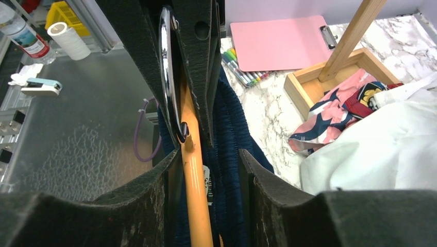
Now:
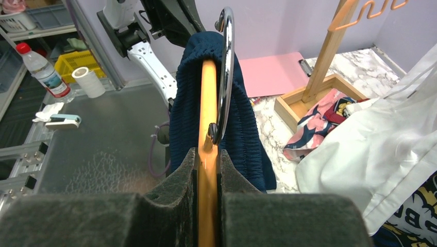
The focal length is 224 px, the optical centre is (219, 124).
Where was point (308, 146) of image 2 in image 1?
[319, 140]
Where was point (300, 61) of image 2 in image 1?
[322, 28]
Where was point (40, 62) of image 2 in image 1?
[5, 14]
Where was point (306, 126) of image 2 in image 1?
[320, 115]
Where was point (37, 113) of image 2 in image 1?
[13, 76]
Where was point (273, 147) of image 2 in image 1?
[278, 135]
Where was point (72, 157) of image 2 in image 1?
[51, 129]
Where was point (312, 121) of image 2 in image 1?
[328, 110]
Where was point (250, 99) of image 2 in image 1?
[257, 72]
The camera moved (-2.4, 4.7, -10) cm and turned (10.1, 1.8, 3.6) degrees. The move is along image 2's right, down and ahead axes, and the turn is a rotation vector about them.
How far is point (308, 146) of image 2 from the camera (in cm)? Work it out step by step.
Match in image 1: (319, 140)
Lens distortion: small
Without the rotation = (319, 140) rotated by (-10.1, -1.8, -3.6) degrees = (315, 174)
Disparity in y = 174 - 146 = 28 px
Pixels from centre = 174 - 124 = 50 px
Depth = (focal length · move down - pixels from centre · move ahead) / disparity = (224 · 4.7 - 50 · (-10)) / 28 = (1052.8 - (-500)) / 28 = 1552.8 / 28 = 55.5 cm
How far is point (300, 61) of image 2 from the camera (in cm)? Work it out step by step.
Match in image 1: (322, 28)
Lens distortion: small
Without the rotation = (322, 28) rotated by (-10.1, -1.8, -3.6) degrees = (303, 67)
Disparity in y = 67 - 61 = 6 px, too small to triangulate
Depth by eye ≈ 85.8 cm
